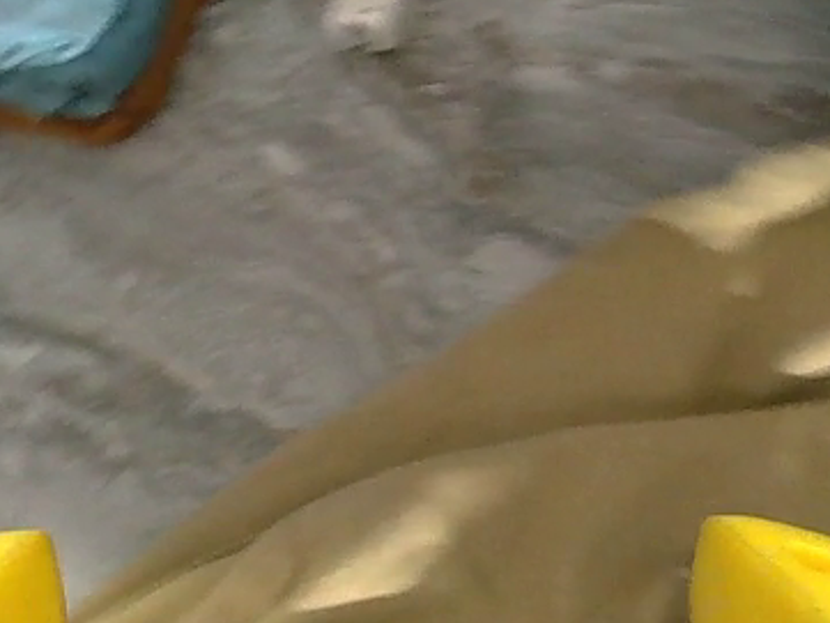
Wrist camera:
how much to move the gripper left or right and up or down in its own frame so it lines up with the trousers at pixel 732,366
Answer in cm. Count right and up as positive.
[14.4, -12.8]
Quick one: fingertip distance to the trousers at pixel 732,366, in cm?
29.7
